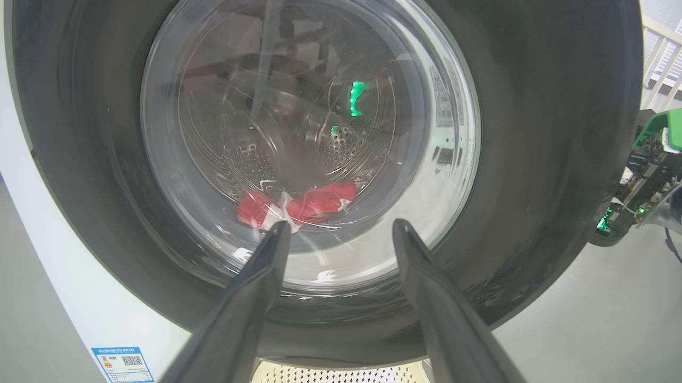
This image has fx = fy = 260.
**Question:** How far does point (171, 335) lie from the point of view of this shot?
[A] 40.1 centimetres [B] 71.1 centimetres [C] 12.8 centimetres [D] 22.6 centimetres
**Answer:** A

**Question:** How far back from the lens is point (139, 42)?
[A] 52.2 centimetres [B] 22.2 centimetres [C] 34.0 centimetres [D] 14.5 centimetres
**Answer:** B

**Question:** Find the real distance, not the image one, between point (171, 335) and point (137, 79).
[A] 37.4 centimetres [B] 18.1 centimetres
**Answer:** A

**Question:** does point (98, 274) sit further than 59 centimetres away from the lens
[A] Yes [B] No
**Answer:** B

